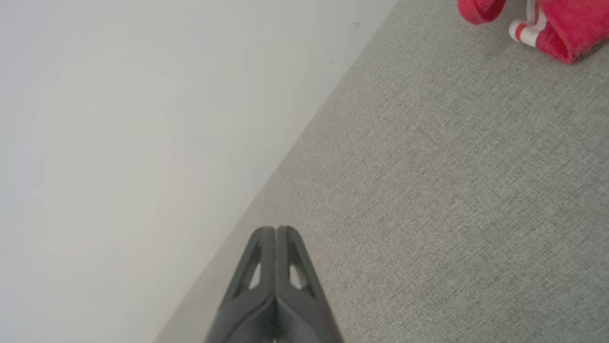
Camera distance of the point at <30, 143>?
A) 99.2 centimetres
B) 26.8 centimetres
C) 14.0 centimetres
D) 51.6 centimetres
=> D) 51.6 centimetres
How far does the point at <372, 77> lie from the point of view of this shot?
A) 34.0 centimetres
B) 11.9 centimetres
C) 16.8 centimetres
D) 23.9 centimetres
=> A) 34.0 centimetres
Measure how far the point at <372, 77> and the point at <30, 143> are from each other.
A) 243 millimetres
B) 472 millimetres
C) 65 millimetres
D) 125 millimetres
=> B) 472 millimetres
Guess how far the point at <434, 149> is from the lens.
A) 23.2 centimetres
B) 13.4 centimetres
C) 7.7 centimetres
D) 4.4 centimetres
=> A) 23.2 centimetres
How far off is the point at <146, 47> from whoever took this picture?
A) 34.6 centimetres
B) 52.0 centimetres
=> B) 52.0 centimetres
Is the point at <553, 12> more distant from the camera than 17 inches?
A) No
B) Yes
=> A) No
